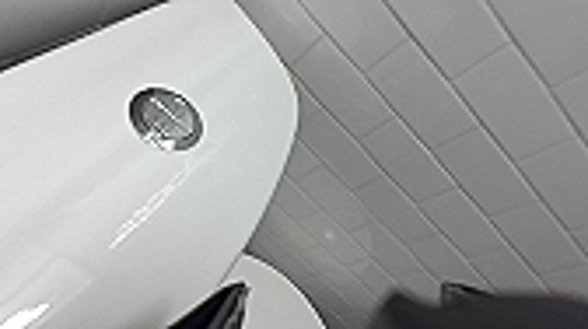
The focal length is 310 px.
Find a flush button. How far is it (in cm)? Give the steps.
Location: (166, 117)
Edges: (131, 119), (201, 119)
Apparent size = 201 - 131 = 70 px
True size ≈ 5.6 cm
Distance from the camera = focal length × true size / apparent size = 310 × 5.6 / 70 = 24.8 cm
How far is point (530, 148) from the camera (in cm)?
41.0
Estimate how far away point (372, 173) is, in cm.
52.2
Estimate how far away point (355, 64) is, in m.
0.430
